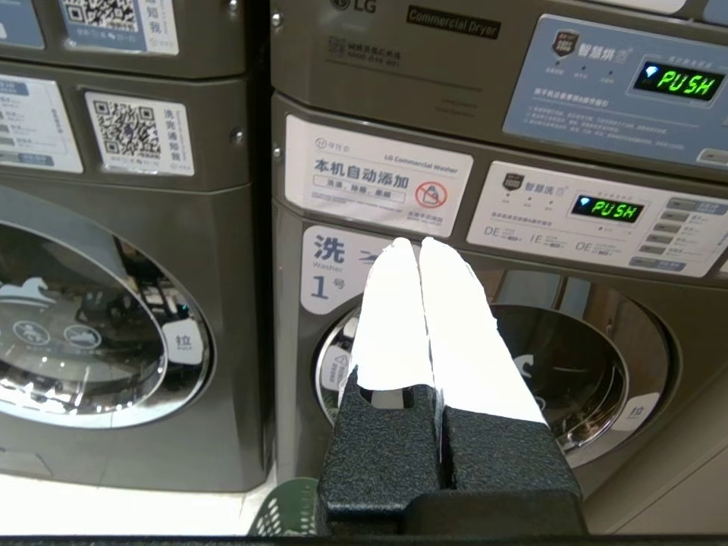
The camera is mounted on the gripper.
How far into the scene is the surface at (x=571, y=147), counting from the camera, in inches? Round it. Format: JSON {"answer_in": 18}
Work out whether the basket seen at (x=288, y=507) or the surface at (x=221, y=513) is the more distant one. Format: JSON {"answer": "surface at (x=221, y=513)"}
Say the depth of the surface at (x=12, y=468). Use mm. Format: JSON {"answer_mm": 1094}
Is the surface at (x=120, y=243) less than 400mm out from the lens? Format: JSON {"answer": false}
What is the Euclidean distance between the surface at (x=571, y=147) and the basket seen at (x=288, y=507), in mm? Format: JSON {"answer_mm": 826}
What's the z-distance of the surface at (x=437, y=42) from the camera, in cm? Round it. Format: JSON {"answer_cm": 41}
